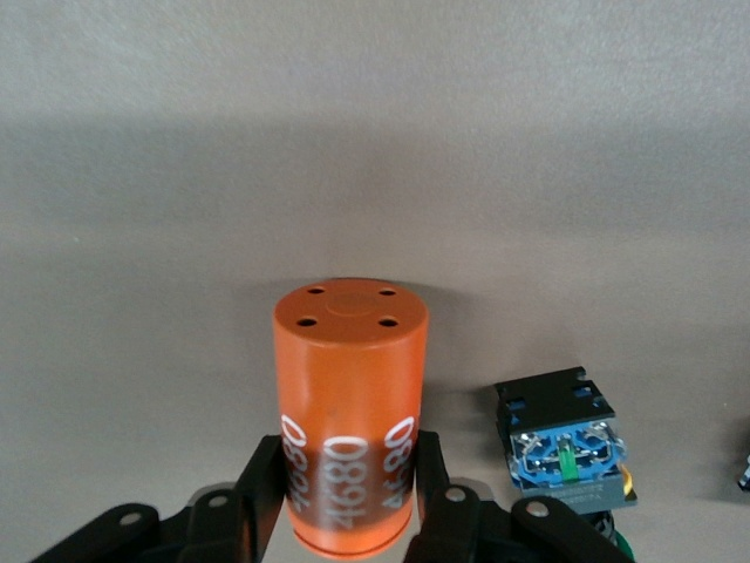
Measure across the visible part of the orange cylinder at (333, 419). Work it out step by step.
True span ~ 4.1 cm
Endpoints: (281, 419), (418, 419)
Span in the image = 418 - 281 = 137 px
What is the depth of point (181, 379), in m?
0.170
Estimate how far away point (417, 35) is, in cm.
12.3
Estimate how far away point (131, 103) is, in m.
0.133
